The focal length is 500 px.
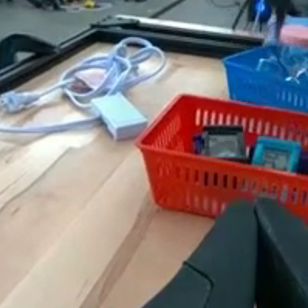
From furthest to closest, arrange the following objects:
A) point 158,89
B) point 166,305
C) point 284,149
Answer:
point 158,89 > point 284,149 > point 166,305

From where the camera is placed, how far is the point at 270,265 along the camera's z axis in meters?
0.082

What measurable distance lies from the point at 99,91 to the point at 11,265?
0.283m

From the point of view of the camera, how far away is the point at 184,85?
63.2 centimetres

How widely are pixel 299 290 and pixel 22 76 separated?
0.594 metres

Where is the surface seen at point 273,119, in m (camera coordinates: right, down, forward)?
(0.105, -0.030, 0.432)

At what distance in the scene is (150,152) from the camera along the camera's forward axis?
1.202 feet

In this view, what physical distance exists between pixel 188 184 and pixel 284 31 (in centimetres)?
22.3

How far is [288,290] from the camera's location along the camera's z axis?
0.237 feet

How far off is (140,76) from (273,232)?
55.6 centimetres

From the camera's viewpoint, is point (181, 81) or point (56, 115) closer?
point (56, 115)

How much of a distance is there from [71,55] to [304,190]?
46.1cm

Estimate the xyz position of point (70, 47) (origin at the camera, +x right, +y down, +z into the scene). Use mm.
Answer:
(-115, -150, 710)

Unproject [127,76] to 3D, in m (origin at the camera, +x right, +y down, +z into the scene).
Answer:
(-0.030, -0.093, 0.603)

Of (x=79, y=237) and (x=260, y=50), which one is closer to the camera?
(x=79, y=237)

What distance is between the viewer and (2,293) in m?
0.318

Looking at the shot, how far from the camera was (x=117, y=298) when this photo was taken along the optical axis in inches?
12.38

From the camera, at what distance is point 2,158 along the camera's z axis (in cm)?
46.2

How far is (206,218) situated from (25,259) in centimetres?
13.2

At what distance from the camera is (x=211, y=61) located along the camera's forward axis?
28.48 inches

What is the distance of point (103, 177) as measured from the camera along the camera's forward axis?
17.22 inches

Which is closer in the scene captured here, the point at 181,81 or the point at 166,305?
the point at 166,305

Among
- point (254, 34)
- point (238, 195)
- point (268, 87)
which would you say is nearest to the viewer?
point (238, 195)
